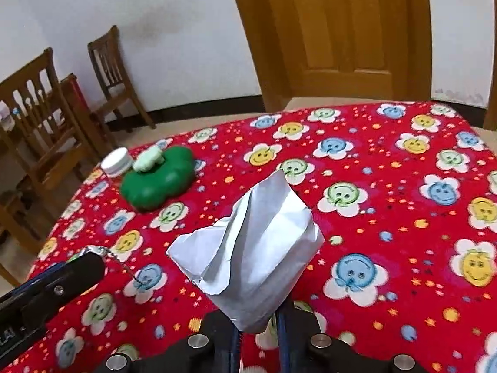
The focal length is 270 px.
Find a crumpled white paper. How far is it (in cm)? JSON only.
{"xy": [255, 244], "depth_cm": 8.6}
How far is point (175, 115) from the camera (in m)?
1.866
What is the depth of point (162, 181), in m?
0.260
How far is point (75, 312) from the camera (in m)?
0.193
